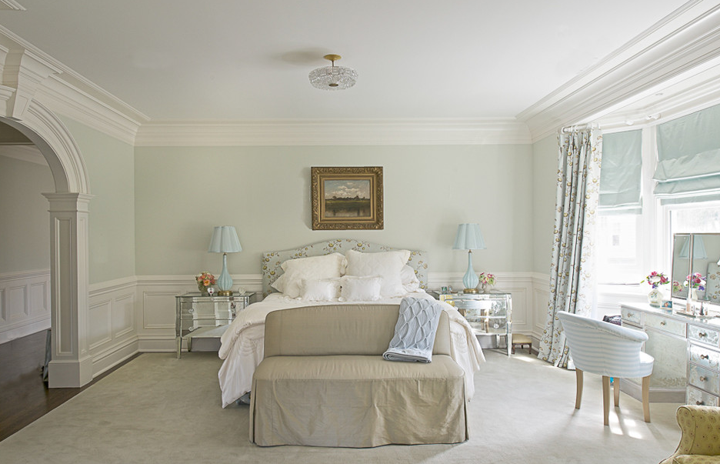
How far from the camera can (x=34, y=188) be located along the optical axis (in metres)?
7.14

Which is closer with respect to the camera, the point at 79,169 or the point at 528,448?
the point at 528,448

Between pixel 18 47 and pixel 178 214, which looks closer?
pixel 18 47

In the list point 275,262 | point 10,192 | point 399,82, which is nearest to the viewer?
point 399,82

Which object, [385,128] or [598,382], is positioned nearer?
[598,382]

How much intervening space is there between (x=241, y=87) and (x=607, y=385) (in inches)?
155

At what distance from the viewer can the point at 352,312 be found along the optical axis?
3534 mm

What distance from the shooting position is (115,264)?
518cm

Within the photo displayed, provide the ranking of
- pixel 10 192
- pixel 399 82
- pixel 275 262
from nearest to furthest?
pixel 399 82
pixel 275 262
pixel 10 192

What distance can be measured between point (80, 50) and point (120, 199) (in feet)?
7.46

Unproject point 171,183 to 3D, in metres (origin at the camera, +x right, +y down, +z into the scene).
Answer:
(-2.35, -0.60, 5.71)

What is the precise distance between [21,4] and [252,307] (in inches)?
109

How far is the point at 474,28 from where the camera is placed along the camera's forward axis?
10.1 feet

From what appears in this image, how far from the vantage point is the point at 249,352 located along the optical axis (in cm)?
381

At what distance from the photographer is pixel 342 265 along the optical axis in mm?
5506

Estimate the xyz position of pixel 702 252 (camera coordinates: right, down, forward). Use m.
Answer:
(2.84, 0.17, 3.76)

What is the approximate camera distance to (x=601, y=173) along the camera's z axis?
4.88 m

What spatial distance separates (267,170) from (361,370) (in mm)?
3389

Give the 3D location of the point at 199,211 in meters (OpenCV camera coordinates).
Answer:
(-2.01, -0.26, 5.72)

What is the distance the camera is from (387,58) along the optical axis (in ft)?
11.9

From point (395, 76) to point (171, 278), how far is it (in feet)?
12.1

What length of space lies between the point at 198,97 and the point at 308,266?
2177 millimetres

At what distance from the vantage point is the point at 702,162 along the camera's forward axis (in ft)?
12.5
